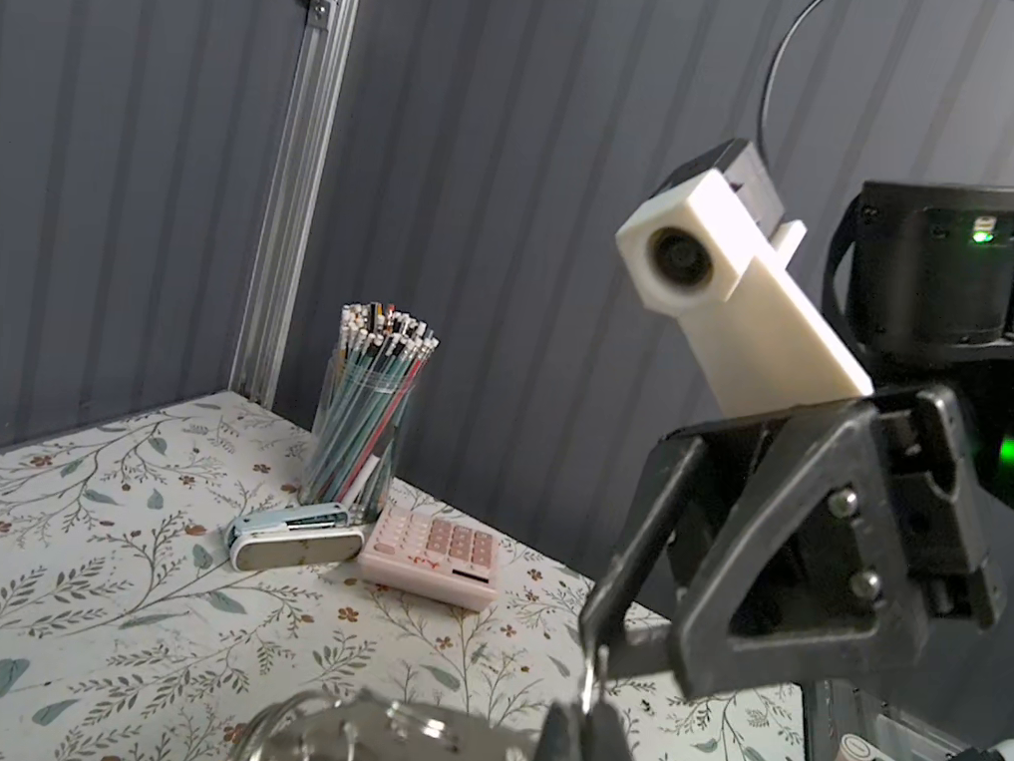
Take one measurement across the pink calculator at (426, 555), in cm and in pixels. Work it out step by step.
Physical span ≈ 11.6 cm
Edges: (370, 539), (496, 575)
Span in the image = √((496 - 370)² + (575 - 539)²) = 131 px
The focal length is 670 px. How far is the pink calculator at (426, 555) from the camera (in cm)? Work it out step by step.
Depth = focal length × physical span / span in the image = 670 × 11.6 / 131 = 59.3 cm
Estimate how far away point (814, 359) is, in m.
0.206
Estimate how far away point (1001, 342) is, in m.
0.246
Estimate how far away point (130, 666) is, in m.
0.430
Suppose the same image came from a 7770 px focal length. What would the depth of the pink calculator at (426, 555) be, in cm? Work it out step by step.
Depth = focal length × physical span / span in the image = 7770 × 11.6 / 131 = 688.0 cm
